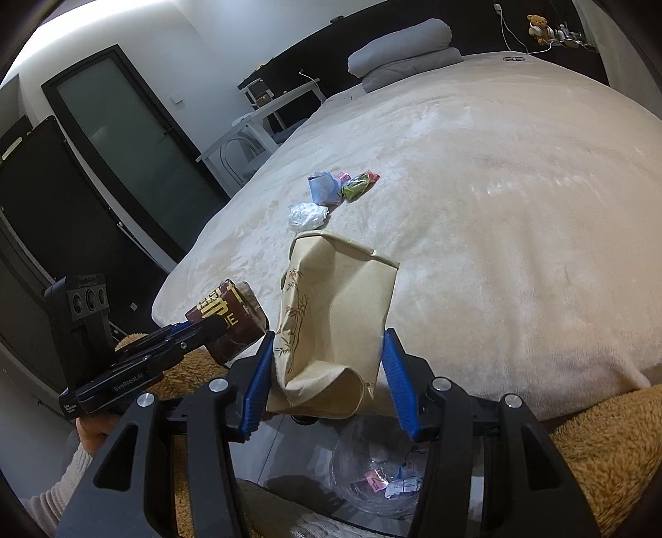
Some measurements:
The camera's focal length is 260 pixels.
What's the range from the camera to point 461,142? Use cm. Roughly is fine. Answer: I'd say 33 centimetres.
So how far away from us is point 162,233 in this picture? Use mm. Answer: The camera is 1320 millimetres from point 162,233.
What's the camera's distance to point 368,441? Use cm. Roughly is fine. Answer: I'd estimate 51 centimetres.
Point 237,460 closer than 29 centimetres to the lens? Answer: nope
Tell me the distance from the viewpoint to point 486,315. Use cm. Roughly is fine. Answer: It's about 18 centimetres away.
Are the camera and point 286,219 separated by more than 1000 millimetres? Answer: nope
